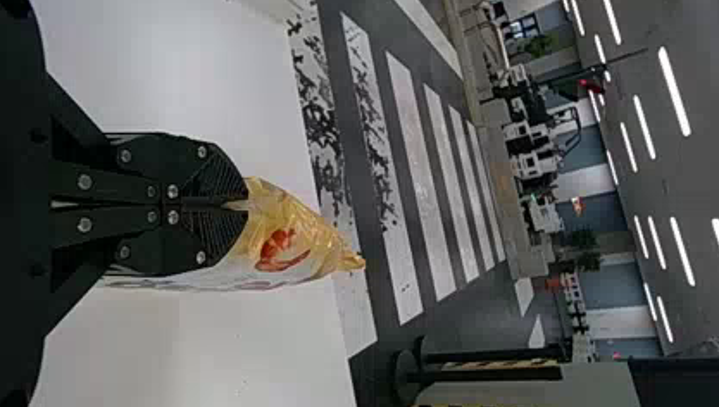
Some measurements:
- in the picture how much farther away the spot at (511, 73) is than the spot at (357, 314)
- 6.07 m
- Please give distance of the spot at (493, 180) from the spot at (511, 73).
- 3.06 m
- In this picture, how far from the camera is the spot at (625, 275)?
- 12.49 m
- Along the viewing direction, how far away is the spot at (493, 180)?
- 6.54 m
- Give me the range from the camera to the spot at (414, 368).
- 2.36 m
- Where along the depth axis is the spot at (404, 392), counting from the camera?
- 2.21 m
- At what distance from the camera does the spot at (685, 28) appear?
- 4.21 m
